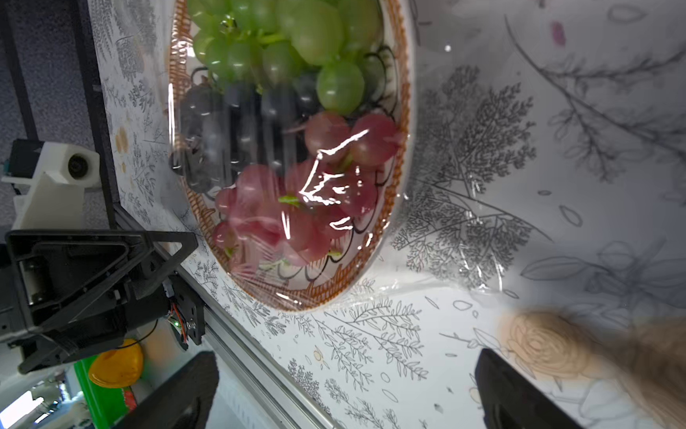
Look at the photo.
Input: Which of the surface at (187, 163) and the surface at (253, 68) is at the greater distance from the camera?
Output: the surface at (187, 163)
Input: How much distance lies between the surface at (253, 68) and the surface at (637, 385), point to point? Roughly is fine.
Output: approx. 0.20 m
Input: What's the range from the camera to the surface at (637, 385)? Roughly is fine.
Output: approx. 0.10 m
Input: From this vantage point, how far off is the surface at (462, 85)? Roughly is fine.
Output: approx. 0.11 m
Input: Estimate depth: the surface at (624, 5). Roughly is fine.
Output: approx. 0.08 m
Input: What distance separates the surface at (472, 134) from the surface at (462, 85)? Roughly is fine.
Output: approx. 0.02 m
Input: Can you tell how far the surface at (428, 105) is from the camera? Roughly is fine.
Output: approx. 0.12 m
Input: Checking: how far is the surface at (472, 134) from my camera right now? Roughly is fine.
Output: approx. 0.11 m
